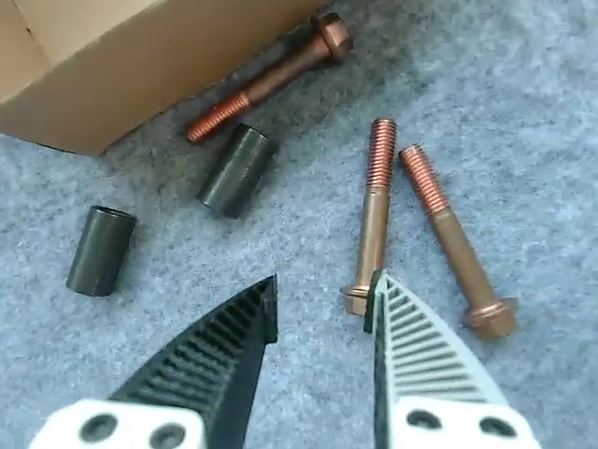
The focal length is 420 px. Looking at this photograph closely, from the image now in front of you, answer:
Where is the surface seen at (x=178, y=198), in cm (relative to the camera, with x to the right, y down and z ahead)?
(-4.9, -1.0, 17.4)

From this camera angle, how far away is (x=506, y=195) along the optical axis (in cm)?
15.5

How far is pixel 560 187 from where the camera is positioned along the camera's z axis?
0.498 feet

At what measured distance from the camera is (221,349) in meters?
0.096

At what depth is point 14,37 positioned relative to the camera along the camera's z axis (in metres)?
0.171

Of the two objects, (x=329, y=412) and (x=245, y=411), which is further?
(x=329, y=412)

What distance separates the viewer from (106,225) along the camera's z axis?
0.162 metres

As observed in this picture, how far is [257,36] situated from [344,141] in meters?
0.051

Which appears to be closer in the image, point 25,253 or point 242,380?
point 242,380

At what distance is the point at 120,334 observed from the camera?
0.575 ft

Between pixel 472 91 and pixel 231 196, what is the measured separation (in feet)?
0.322

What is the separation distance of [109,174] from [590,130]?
0.187 meters

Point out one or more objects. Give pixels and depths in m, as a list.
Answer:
- cardboard box (141, 56): 0.133 m

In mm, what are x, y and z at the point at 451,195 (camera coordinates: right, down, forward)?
(57, -11, 158)

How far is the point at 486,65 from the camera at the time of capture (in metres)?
0.158

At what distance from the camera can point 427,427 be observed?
0.074m

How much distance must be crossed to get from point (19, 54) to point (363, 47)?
0.136 metres

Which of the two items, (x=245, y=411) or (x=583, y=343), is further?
(x=583, y=343)
